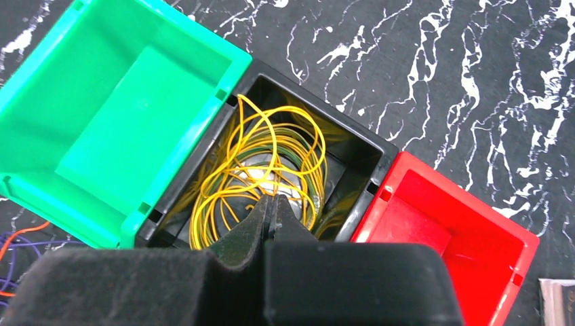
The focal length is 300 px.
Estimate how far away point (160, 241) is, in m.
0.206
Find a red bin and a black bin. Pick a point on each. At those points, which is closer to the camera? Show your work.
Red bin: at (447, 231), depth ≈ 27.9 cm
Black bin: at (376, 153), depth ≈ 21.0 cm
Depths: 21.0 < 27.9
Closer: black bin
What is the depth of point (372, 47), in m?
0.298
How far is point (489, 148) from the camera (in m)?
0.297
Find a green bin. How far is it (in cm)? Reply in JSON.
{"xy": [115, 102], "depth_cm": 26.3}
